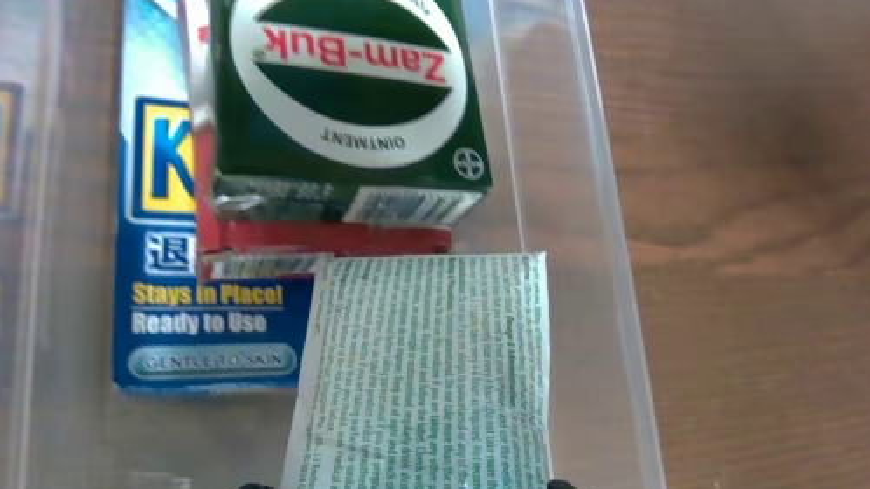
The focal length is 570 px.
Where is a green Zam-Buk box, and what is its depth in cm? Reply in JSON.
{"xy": [352, 144], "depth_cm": 12.3}
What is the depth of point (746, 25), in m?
0.325
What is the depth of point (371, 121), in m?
0.126
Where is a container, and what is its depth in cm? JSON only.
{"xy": [65, 474], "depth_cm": 17.1}
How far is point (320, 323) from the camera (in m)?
0.100
